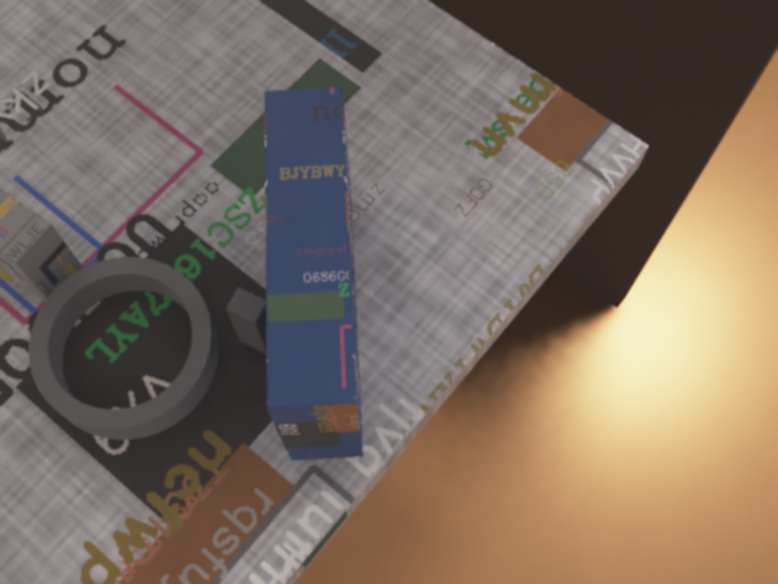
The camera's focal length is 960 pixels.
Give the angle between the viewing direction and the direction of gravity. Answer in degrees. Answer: 22°.
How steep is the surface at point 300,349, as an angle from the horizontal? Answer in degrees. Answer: 0°.
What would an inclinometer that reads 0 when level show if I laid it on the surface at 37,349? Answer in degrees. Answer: 0°.
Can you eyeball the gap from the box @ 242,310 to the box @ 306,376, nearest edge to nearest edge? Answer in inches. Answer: 0.2 inches.
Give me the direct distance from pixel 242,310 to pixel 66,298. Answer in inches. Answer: 4.1 inches.
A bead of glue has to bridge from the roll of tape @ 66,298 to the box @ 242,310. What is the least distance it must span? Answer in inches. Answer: 0.5 inches.
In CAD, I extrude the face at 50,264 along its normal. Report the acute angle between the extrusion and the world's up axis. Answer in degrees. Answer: 90°.
